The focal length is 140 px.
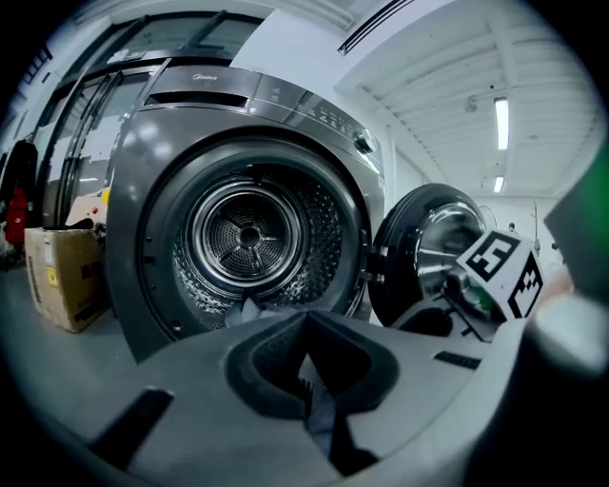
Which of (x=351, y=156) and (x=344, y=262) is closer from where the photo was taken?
(x=351, y=156)

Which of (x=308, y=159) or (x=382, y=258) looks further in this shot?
(x=382, y=258)

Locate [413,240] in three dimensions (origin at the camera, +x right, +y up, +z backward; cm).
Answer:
(25.0, 0.4, -28.4)

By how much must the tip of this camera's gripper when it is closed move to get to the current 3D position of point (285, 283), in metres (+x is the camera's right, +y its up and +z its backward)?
(-0.104, -0.160, -0.598)

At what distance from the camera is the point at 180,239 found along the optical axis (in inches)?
18.27

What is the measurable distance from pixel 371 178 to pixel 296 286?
55.8 centimetres

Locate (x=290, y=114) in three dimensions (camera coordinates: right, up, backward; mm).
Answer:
(-26, 230, -207)

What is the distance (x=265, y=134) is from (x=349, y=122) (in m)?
0.23

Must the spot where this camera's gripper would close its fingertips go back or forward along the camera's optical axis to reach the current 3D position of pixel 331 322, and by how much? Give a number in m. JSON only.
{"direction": "back", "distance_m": 0.026}

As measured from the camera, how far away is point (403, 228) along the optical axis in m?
0.30

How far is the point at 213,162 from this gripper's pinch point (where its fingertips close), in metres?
0.24

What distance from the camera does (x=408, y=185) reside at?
2.39m

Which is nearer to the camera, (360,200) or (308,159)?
(308,159)

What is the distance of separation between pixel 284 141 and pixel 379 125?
2.44 meters

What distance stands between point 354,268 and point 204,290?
0.60 meters

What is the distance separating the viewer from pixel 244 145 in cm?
19.5

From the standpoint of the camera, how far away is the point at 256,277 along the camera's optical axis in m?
0.69

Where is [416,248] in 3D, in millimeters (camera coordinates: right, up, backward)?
(251, -15, -276)

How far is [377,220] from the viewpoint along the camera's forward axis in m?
0.36

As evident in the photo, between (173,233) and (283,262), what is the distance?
1.964ft

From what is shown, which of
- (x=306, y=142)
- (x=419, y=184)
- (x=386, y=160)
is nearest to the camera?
(x=306, y=142)

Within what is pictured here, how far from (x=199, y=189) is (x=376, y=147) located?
1.355 ft

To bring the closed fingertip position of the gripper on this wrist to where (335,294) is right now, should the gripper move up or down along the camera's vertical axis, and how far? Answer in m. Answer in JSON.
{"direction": "down", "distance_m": 0.084}

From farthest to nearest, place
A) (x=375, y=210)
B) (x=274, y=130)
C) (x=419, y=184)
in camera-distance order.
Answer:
(x=419, y=184) > (x=375, y=210) > (x=274, y=130)

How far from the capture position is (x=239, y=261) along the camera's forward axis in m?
0.65

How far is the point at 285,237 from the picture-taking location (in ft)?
2.46

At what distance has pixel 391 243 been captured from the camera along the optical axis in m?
0.30
